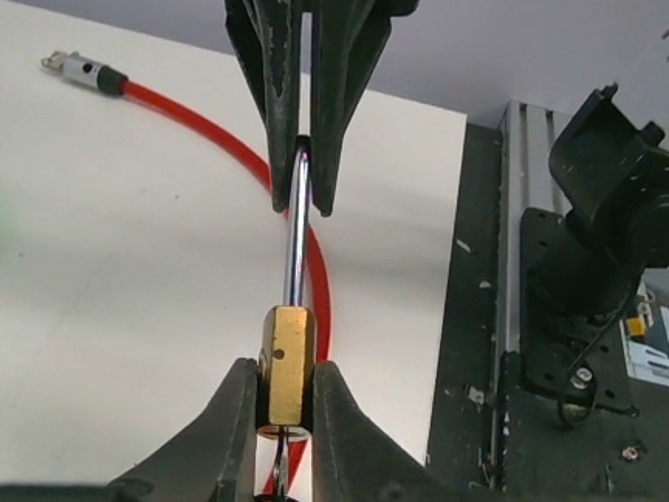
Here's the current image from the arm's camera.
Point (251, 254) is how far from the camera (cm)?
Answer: 44.2 centimetres
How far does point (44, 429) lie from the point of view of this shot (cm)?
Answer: 31.0 centimetres
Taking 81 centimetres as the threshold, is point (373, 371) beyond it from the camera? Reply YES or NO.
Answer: NO
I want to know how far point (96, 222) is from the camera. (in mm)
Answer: 440 millimetres
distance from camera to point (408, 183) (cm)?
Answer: 55.0 centimetres
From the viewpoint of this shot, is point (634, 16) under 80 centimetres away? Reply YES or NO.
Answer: YES
